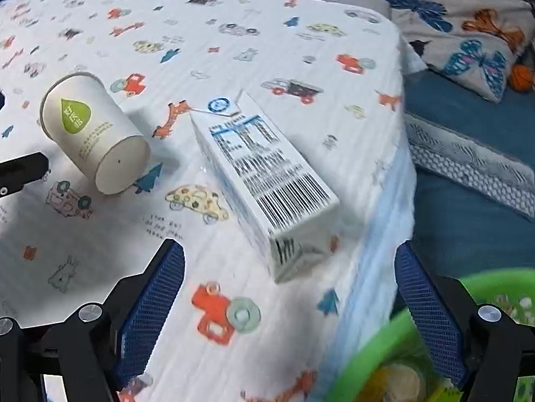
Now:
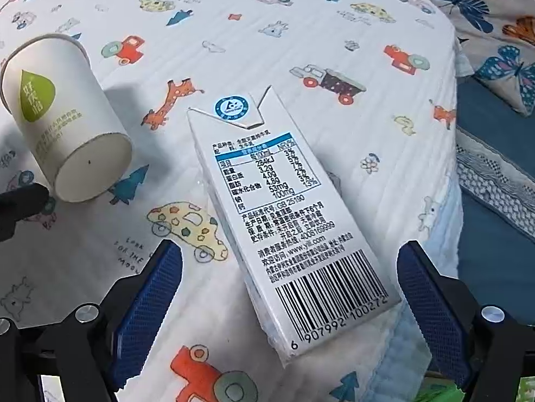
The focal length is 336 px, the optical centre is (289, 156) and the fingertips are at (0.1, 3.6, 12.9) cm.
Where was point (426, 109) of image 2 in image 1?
[373, 98]
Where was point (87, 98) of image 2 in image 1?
[112, 114]
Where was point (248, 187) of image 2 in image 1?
[235, 147]
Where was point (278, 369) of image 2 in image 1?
[274, 292]
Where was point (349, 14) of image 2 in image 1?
[306, 35]
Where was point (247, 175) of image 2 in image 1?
[233, 141]
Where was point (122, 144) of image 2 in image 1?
[142, 145]
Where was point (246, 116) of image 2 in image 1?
[228, 108]
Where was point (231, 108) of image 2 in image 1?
[218, 105]
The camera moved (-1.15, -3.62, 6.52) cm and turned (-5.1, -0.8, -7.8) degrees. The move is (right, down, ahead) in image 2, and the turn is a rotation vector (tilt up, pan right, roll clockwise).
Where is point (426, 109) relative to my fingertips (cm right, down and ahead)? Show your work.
Match in image 1: (373, 98)
Lens distortion: too large to triangulate
Estimated depth ≈ 24.4 cm
Right of the camera ≈ 10.6 cm
Down from the camera ≈ -3.6 cm
Offset = (right, down, depth) − fingertips = (10.6, -3.6, 24.4) − (0.1, 3.6, 12.9) = (10.5, -7.2, 11.5) cm
If I closed now, would that point be between the fingertips? no
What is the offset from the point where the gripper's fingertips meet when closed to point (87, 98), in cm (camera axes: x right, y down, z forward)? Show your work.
Match in image 1: (112, 114)
Lens distortion: too large to triangulate
Estimated depth ≈ 14.9 cm
Right of the camera ≈ -10.5 cm
Down from the camera ≈ -3.0 cm
Offset = (right, down, depth) − fingertips = (-10.5, -3.0, 14.9) − (0.1, 3.6, 12.9) = (-10.6, -6.6, 2.0) cm
If I closed now, would that point be between the fingertips? no
